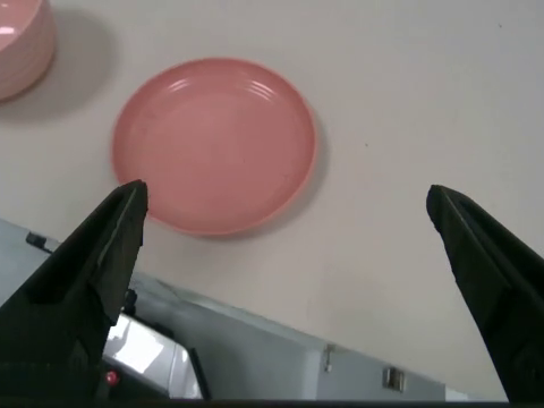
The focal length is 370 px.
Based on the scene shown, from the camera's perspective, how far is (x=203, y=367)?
970 mm

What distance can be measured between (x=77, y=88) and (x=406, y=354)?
38.5 centimetres

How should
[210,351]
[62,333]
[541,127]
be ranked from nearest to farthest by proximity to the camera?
[62,333]
[541,127]
[210,351]

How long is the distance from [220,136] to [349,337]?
8.27 inches

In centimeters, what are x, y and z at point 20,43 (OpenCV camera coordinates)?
(-20.1, -12.8, 28.9)

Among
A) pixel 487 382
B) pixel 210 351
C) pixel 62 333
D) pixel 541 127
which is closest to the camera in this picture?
pixel 62 333

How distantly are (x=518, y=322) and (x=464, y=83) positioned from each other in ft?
1.303

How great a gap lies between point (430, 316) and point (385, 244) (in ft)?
0.220

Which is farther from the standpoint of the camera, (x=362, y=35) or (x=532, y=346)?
(x=362, y=35)

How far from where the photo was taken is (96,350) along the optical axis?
8.5cm

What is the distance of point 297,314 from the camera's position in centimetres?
29.5

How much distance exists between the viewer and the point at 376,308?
30.2 centimetres

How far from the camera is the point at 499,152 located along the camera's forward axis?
14.78 inches

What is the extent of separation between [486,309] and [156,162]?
296 millimetres

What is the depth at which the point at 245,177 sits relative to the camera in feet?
1.111

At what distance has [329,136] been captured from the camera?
366mm

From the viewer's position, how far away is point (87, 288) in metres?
0.083

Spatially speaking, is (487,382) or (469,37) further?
(469,37)

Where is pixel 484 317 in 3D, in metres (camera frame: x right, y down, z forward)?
(0.053, 0.028, 0.094)

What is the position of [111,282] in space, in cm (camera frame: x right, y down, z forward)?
(-4.1, 2.0, 9.4)

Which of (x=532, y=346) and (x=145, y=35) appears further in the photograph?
(x=145, y=35)

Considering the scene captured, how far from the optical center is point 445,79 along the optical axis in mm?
412

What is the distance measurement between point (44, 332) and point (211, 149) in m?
0.291
